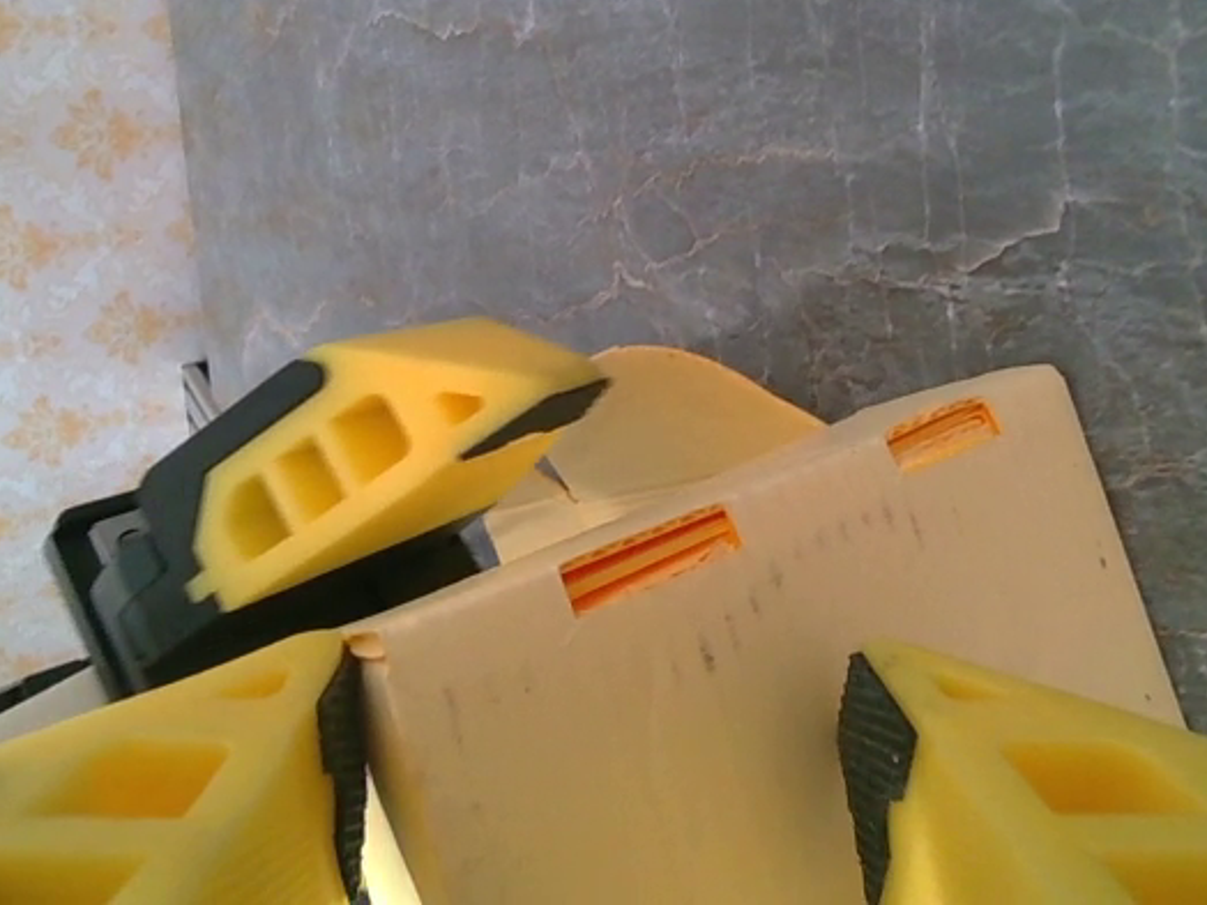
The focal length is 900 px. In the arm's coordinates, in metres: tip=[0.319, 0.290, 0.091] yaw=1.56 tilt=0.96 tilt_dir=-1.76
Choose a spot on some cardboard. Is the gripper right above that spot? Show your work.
Cardboard: pixel (632, 749)
Where the gripper would land: (1029, 489)
Gap right in the image ≈ 0.008 m (as if seen from straight overhead; perspective puts the point's pixel left of the landing spot)
Gap up in the image ≈ -0.001 m
Image right, in the arm's axes = (cos(yaw), sin(yaw)) = (cos(1.56), sin(1.56)) = (0.011, 1.000)
Image up, in the arm's axes = (-sin(yaw), cos(yaw)) = (-1.000, 0.011)
Move = gap right × image right + gap up × image up = 0.008 × (0.011, 1.000) + (-0.001) × (-1.000, 0.011) = (0.001, 0.008) m
Goal = tip + move = (0.319, 0.290) + (0.001, 0.008) = (0.320, 0.298) m
Distance to move = √(0.001² + 0.008²) = 0.008 m
Lined up (within 0.02 m)? 0.008 < 0.02, so yes
